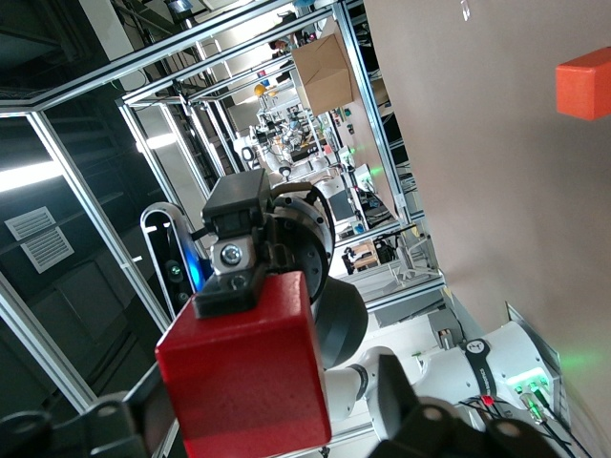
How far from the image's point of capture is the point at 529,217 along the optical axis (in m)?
0.623

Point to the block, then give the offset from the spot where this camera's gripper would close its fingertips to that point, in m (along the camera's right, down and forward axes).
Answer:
(244, 373), offset (-0.011, -0.011, -0.038)

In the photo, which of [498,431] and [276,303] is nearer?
[498,431]

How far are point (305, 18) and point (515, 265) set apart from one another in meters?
1.611

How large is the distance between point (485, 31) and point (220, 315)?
610 mm

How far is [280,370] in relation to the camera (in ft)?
0.414

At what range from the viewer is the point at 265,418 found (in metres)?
0.130

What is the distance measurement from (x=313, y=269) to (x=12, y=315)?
0.976m

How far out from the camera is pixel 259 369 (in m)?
0.126

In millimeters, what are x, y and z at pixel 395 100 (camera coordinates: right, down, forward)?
(286, -424, 1202)

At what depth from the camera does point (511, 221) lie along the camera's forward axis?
2.294ft

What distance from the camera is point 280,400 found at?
12.9 centimetres

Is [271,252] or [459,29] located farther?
[459,29]

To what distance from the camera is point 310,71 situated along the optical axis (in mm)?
2013

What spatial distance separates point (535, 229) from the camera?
621 mm

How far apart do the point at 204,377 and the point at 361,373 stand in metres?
0.807

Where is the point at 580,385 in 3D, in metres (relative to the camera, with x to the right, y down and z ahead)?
(0.492, 0.279, 0.660)

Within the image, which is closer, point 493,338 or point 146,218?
point 146,218
